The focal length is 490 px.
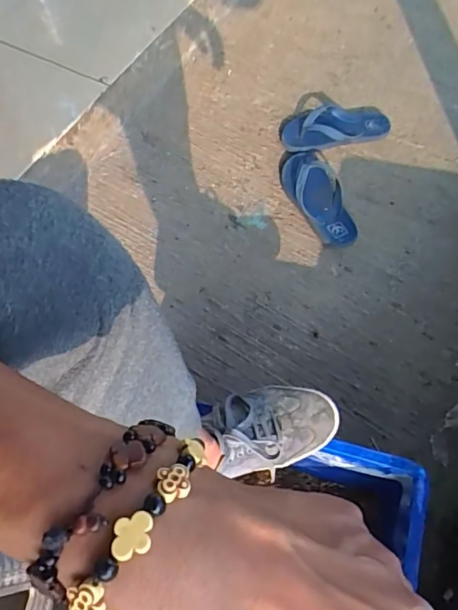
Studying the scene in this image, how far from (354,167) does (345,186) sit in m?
0.064

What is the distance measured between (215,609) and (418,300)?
92.3cm

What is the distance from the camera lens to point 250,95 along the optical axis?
4.050 ft

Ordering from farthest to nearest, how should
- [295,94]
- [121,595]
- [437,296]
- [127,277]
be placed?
[295,94] → [437,296] → [127,277] → [121,595]

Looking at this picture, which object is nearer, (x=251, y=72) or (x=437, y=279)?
(x=437, y=279)

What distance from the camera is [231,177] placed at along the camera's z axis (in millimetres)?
1114

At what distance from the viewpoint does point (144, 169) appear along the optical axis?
1.144 meters

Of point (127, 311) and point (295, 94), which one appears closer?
point (127, 311)

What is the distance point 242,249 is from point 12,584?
0.695 m

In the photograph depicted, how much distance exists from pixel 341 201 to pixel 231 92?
1.430ft

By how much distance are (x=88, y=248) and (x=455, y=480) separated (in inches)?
30.19

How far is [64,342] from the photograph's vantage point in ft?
0.815

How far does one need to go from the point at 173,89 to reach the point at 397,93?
57.7 cm

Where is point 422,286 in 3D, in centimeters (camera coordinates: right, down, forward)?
(38.8, -3.8, 98.1)

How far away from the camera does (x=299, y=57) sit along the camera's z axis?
1283 mm

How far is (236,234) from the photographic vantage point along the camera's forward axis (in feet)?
3.468

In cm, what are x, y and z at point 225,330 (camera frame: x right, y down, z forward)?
(-0.7, 5.1, 95.1)

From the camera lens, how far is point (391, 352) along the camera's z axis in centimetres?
91.2

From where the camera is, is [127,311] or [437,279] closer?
[127,311]

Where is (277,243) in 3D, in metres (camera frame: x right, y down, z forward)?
(0.102, -0.130, 1.032)

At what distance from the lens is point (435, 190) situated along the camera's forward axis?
108.6cm

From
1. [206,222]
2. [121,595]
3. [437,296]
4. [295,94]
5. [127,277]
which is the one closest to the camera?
[121,595]

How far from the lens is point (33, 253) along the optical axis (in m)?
0.225
